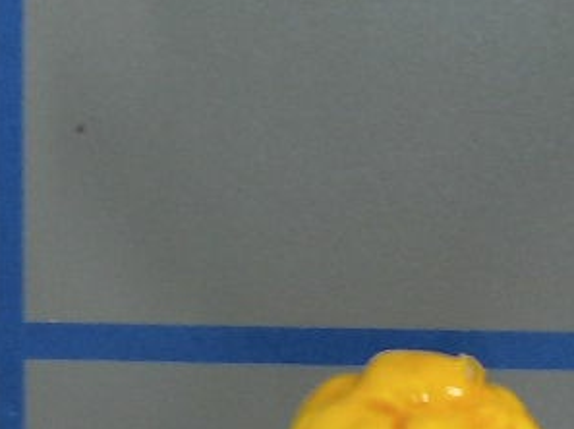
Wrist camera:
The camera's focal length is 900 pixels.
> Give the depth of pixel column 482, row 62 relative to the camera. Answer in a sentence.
In this image, the depth of pixel column 482, row 62 is roughly 9.0 inches.
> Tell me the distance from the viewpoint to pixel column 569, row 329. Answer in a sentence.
The distance between the lens and pixel column 569, row 329 is 9.1 inches.
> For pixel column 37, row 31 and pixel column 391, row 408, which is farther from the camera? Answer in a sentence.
Between pixel column 37, row 31 and pixel column 391, row 408, the more distant from the lens is pixel column 37, row 31.
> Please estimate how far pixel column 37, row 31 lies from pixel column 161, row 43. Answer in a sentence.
Between pixel column 37, row 31 and pixel column 161, row 43, the distance is 1.4 inches.
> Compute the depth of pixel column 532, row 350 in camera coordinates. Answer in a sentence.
The distance between the lens and pixel column 532, row 350 is 9.1 inches.
